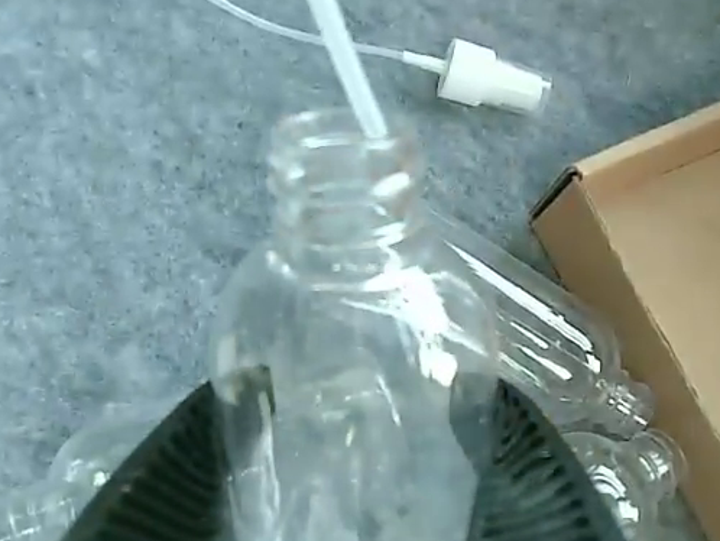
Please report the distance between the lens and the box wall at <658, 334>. approx. 19.6 centimetres
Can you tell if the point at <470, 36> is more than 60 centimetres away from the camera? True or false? false
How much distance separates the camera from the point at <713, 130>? approx. 23.2 centimetres
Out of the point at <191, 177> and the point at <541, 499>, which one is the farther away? the point at <191, 177>
